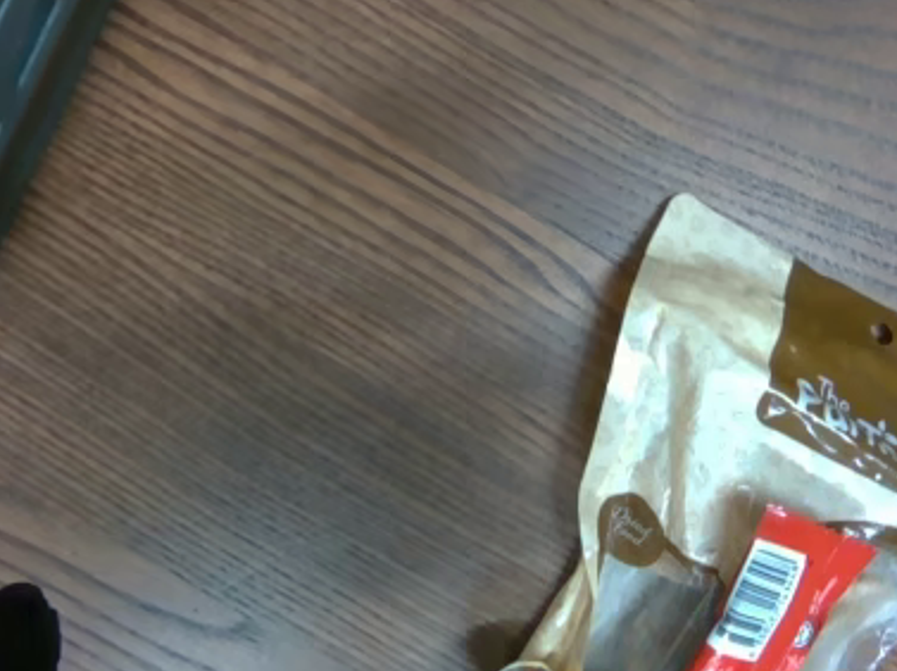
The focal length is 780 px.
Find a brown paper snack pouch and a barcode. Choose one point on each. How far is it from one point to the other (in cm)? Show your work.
Brown paper snack pouch: pixel (791, 400), depth: about 21.3 cm
Barcode: pixel (776, 565), depth: about 20.3 cm
Gap in the image plane: about 4.4 cm
Depth gap = 21.3 - 20.3 = 1.0 cm
Distance = sqrt(gap in the image plane^2 + depth gap^2) = sqrt(4.4^2 + 1.0^2) = 4.5 cm
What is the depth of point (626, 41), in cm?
23.9
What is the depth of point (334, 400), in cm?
25.1
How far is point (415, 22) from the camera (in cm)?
23.9
